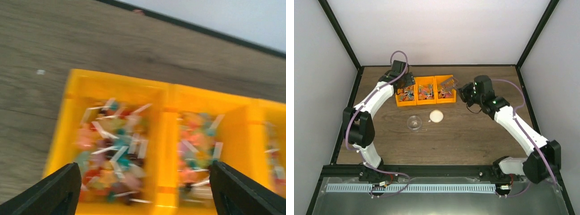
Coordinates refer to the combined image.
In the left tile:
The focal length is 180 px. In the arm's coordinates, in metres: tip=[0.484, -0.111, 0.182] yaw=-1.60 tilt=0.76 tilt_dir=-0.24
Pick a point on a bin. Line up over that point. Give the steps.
Bin: at (164, 148)
Spot straight below the gripper: (123, 167)
Offset right in the picture ≈ 0.040 m
Offset up in the picture ≈ 0.021 m
Picture right, in the arm's axes = (cos(yaw), sin(yaw)) = (cos(-1.60), sin(-1.60)) = (-0.029, -1.000)
Picture up, in the arm's axes = (-sin(yaw), cos(yaw)) = (1.000, -0.029)
Move = offset right * picture right + offset up * picture up = 0.040 * (-0.029, -1.000) + 0.021 * (1.000, -0.029) = (0.020, -0.041) m
New position = tip + move = (0.484, -0.111) + (0.020, -0.041) = (0.504, -0.152) m
Length of the move = sqrt(0.020^2 + (-0.041)^2) = 0.046 m
Lined up before the move (within 0.02 m)? 0.046 >= 0.02, so no
